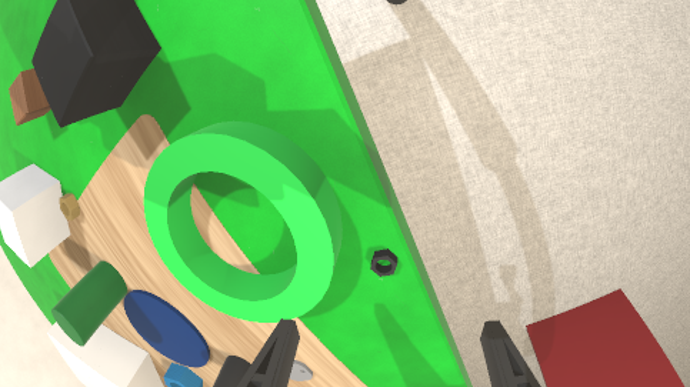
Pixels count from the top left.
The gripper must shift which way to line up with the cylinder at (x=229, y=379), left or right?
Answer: left
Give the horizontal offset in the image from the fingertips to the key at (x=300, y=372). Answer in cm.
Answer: left by 7.1
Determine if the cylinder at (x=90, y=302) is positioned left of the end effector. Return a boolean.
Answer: True
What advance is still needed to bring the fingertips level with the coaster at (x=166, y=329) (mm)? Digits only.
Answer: 65
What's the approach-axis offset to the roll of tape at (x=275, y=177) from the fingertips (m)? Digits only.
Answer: 0.043
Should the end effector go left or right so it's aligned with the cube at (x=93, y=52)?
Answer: left
